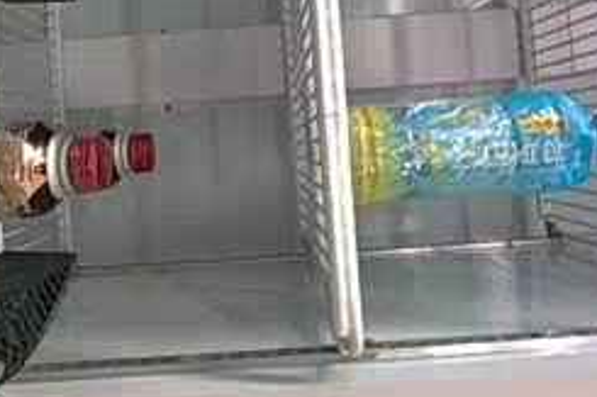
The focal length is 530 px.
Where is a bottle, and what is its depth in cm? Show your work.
Position in the image: (515, 144)
Edges: (497, 97), (505, 190)
Span in pixels = √((505 − 497)² + (190 − 97)²) = 93 px
Physical span ≈ 5.9 cm
Distance = focal length × physical span ÷ span in pixels = 530 × 5.9 ÷ 93 = 33.6 cm
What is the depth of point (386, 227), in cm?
63.1
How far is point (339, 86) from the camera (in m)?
0.29
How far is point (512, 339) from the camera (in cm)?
32.2
